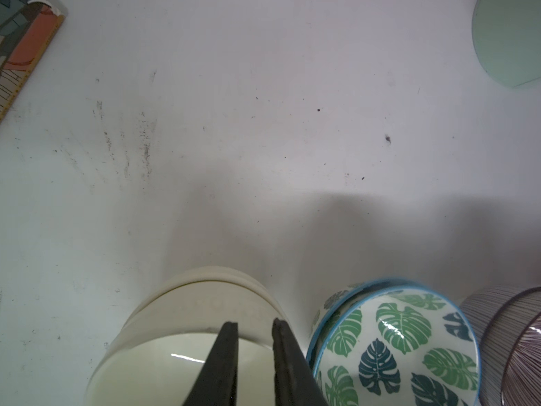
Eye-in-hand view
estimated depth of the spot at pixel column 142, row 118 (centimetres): 18.3
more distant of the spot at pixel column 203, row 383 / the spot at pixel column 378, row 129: spot at pixel column 378, row 129
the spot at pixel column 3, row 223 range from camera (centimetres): 16.8
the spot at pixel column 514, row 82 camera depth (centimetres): 22.8
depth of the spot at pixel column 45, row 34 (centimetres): 16.3
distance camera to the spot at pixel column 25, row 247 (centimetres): 17.2
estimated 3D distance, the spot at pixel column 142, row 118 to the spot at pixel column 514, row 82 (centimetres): 33.5
